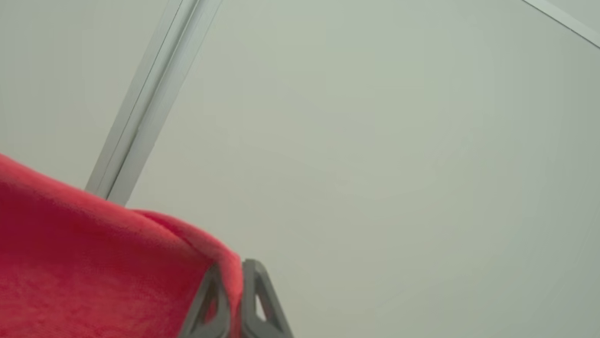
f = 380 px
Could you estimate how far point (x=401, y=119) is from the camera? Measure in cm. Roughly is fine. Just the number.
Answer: 66
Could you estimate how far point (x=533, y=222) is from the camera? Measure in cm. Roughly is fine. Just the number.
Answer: 68
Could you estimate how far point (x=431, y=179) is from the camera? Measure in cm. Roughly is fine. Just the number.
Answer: 66
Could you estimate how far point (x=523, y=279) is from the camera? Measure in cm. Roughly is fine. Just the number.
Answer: 67
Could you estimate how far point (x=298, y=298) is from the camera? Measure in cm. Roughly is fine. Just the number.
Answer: 61
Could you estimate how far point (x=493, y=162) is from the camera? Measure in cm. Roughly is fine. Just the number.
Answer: 68
